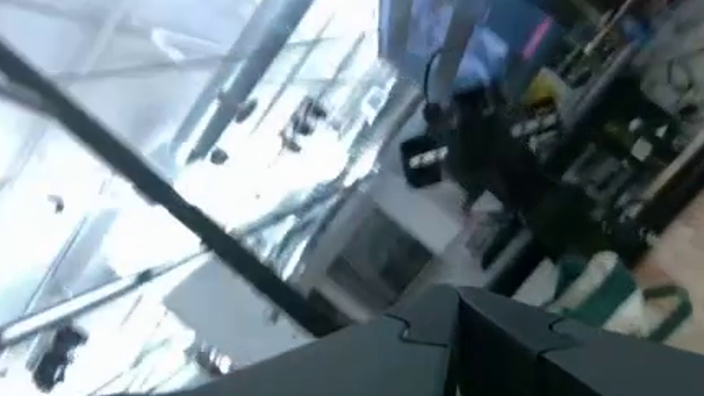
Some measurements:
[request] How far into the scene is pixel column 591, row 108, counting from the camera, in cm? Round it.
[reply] 106 cm
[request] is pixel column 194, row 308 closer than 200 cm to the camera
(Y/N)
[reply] N
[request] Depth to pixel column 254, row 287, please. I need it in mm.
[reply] 825 mm
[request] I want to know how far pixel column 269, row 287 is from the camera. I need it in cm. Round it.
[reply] 83 cm
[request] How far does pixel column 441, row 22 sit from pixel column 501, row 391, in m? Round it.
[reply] 1.22 m
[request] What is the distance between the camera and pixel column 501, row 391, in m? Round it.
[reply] 0.08 m
